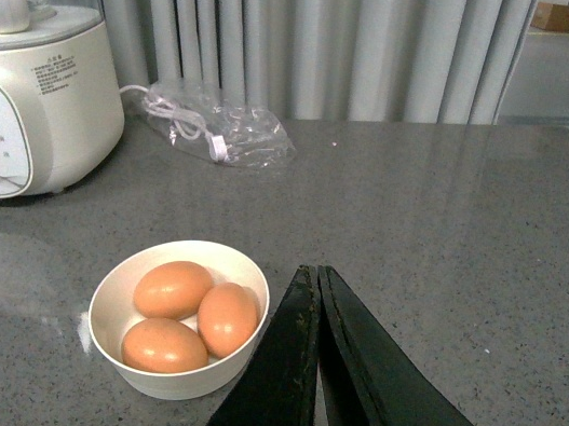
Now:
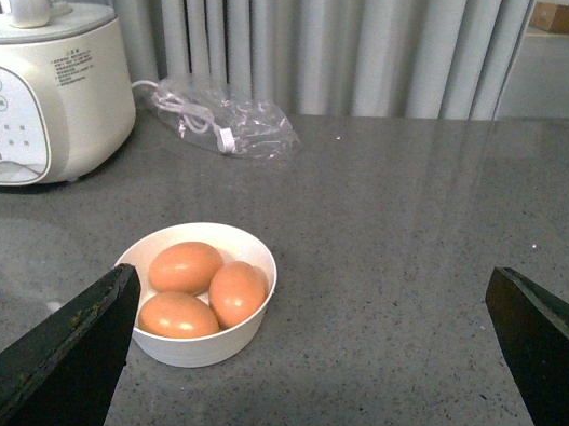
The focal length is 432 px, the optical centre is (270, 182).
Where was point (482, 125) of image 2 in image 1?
[481, 130]
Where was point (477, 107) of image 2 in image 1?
[477, 109]
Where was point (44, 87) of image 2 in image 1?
[25, 96]
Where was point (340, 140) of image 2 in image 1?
[336, 147]
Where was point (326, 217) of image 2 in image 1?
[322, 230]
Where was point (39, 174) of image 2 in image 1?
[21, 186]
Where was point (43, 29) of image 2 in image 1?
[23, 35]
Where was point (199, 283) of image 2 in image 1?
[187, 306]
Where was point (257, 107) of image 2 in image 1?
[250, 113]
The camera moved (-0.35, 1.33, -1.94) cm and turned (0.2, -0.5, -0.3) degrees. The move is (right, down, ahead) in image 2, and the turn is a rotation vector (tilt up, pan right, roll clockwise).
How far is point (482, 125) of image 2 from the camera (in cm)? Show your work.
Same point in image 1: (481, 130)
Lens distortion: small
Without the rotation = (481, 130) rotated by (-0.2, 0.5, 0.3) degrees = (486, 132)
Shift in y = 132 - 125 = 7 px, too small to triangulate
Depth: about 68.1 cm
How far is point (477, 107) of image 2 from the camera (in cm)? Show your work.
Same point in image 1: (477, 109)
Lens distortion: small
Without the rotation = (477, 109) rotated by (-0.2, 0.5, 0.3) degrees = (482, 111)
Shift in x = 482 - 477 = 5 px, too small to triangulate
Depth: about 70.3 cm
